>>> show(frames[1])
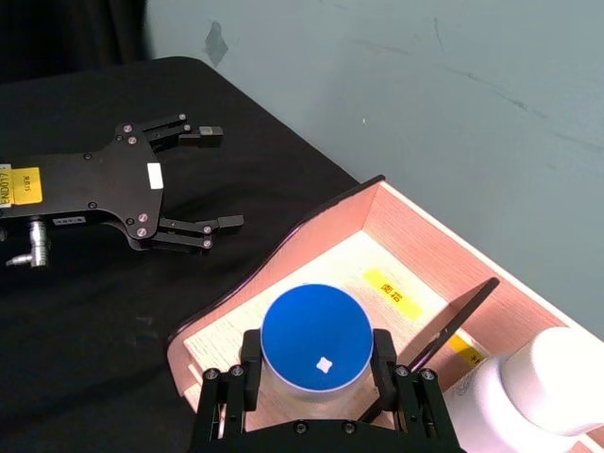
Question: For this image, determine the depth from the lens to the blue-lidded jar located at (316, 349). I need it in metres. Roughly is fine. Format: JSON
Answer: {"estimate_m": 0.15}

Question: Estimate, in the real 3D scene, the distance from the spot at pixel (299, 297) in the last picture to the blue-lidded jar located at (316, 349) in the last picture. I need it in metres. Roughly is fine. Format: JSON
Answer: {"estimate_m": 0.02}

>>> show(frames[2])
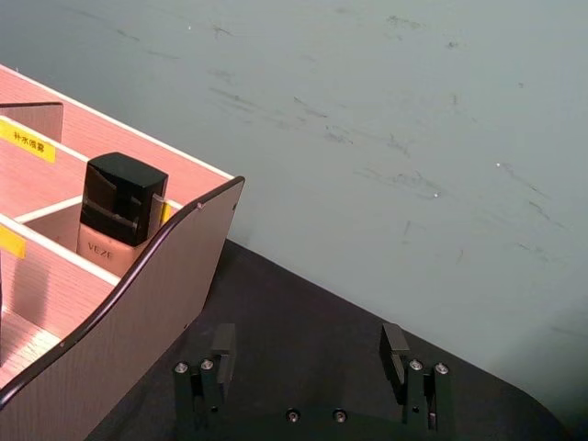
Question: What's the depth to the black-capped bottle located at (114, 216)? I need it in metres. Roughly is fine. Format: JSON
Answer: {"estimate_m": 0.20}

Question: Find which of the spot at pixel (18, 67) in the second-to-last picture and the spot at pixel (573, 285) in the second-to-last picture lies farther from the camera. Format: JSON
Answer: {"estimate": "spot at pixel (18, 67) in the second-to-last picture"}

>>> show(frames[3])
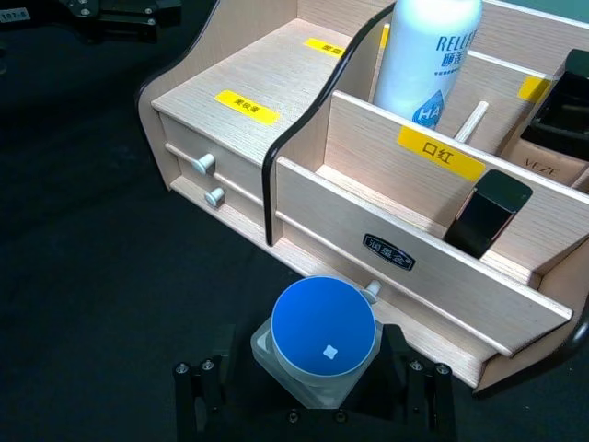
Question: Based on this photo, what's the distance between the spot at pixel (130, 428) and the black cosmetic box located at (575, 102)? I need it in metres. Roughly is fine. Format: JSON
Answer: {"estimate_m": 0.29}

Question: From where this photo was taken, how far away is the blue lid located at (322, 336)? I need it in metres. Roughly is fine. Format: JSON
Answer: {"estimate_m": 0.19}

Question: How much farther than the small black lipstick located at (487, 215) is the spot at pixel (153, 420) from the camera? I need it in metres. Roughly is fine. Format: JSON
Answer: {"estimate_m": 0.05}

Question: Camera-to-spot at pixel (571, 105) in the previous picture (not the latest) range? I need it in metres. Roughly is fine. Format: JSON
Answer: {"estimate_m": 0.31}

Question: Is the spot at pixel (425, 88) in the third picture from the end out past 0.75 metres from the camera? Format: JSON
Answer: {"estimate": false}

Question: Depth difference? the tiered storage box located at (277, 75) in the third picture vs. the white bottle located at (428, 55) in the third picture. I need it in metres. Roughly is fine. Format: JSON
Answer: {"estimate_m": 0.09}

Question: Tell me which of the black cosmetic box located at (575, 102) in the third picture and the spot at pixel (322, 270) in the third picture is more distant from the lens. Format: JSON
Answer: {"estimate": "spot at pixel (322, 270) in the third picture"}

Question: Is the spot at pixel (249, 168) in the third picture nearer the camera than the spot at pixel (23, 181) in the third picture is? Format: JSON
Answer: {"estimate": true}

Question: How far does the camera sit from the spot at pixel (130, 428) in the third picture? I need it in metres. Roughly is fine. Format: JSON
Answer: {"estimate_m": 0.20}

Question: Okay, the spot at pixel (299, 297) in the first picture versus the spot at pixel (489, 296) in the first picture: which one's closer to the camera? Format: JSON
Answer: {"estimate": "spot at pixel (299, 297) in the first picture"}

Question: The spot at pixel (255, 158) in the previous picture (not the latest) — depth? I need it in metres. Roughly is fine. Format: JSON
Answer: {"estimate_m": 0.42}

